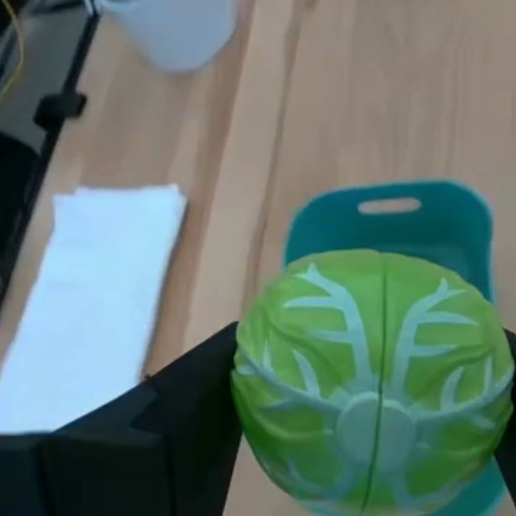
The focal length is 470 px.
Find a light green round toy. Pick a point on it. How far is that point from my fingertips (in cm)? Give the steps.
Where the fingertips would meet: at (358, 339), depth: about 10.9 cm
Light green round toy: at (373, 373), depth: about 7.4 cm
Ahead = object depth - fingertip depth = 7.4 - 10.9 = -3.5 cm
Right of the fingertips: about -0.1 cm
Down from the fingertips: about -0.1 cm
Distance = sqrt(ahead^2 + right^2 + down^2) = sqrt((-3.5)^2 + (-0.1)^2 + (-0.1)^2) = 3.5 cm
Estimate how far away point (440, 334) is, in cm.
7.7
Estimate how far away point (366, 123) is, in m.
0.34
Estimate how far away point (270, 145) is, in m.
0.36
